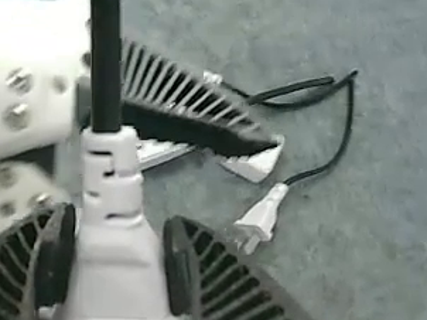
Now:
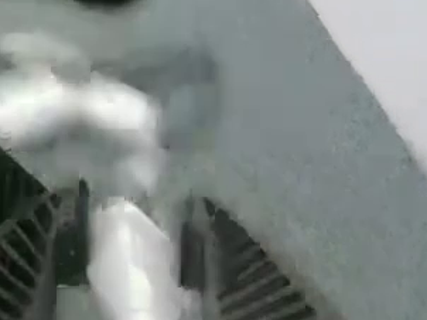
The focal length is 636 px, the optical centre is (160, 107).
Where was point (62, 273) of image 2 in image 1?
on the gripper
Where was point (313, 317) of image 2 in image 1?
on the gripper
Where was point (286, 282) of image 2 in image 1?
on the gripper
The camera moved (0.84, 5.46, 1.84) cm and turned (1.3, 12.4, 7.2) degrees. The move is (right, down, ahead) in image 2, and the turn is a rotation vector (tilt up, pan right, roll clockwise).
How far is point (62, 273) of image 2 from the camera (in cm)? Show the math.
Match in image 1: it moves with the camera, so can't triangulate
Estimated depth ≈ 11.0 cm
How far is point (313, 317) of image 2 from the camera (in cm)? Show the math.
Match in image 1: it moves with the camera, so can't triangulate
Estimated depth ≈ 9.3 cm
